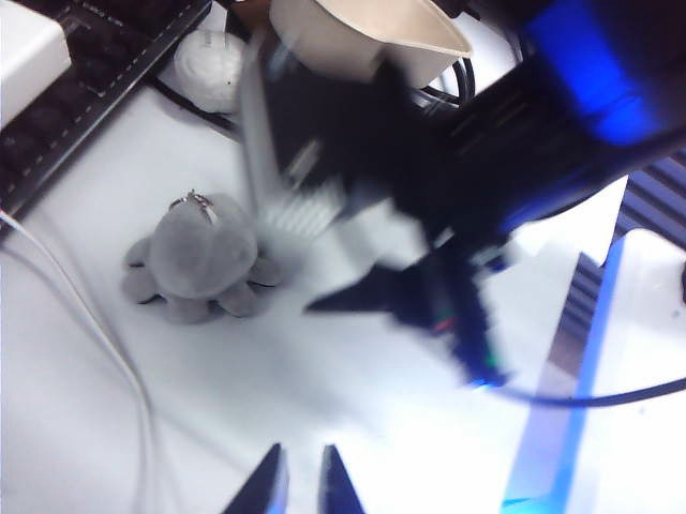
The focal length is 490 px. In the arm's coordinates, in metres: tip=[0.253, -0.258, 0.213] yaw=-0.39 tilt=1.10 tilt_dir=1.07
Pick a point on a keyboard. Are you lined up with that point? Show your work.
Keyboard: pixel (118, 38)
Where the gripper would land, going straight down: below the picture
Error right in the picture ≈ -0.129 m
Error up in the picture ≈ 0.284 m
Picture right, in the arm's axes = (cos(yaw), sin(yaw)) = (cos(-0.39), sin(-0.39)) = (0.925, -0.380)
Picture up, in the arm's axes = (-sin(yaw), cos(yaw)) = (0.380, 0.925)
Move = error right × picture right + error up × picture up = -0.129 × (0.925, -0.380) + 0.284 × (0.380, 0.925) = (-0.011, 0.312) m
New position = tip + move = (0.253, -0.258) + (-0.011, 0.312) = (0.242, 0.054) m
Length of the move = √((-0.011)² + 0.312²) = 0.312 m
Lined up (within 0.02 m)? 0.312 ≥ 0.02, so no
